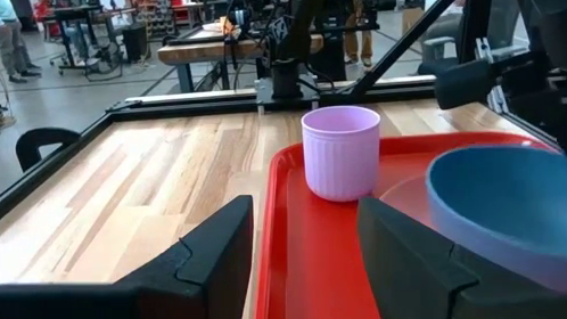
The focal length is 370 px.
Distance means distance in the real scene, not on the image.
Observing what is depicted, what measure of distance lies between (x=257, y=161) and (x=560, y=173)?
0.363 metres

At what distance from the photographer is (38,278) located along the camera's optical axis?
0.351 meters

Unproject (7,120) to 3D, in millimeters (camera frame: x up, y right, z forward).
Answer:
(379, -2672, 3474)

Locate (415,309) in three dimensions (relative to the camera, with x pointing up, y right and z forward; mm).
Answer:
(-30, 27, 75)

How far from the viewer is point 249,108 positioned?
2.507 ft

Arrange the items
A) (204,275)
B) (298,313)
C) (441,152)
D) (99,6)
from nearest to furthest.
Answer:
(204,275)
(298,313)
(441,152)
(99,6)

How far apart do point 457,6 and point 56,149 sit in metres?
0.822

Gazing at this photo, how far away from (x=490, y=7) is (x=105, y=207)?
2.347 feet

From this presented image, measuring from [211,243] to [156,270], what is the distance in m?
0.014

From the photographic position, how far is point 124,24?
4.645 meters

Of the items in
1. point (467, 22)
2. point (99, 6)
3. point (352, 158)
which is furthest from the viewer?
point (99, 6)

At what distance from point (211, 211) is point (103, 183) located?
0.192 m

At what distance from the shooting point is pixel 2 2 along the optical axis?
3881 mm

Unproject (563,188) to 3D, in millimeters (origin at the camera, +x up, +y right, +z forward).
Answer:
(-24, 236, 312)

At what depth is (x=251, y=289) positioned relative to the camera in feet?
1.058

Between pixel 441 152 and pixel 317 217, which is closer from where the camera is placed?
pixel 317 217

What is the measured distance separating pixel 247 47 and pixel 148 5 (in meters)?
3.645

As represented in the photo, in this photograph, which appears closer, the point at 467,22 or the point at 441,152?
the point at 441,152

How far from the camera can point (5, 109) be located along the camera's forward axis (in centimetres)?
356.0

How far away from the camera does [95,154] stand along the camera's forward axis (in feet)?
2.024

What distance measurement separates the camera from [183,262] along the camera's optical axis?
0.067 m

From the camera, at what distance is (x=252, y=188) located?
478mm

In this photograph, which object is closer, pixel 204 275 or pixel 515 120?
pixel 204 275
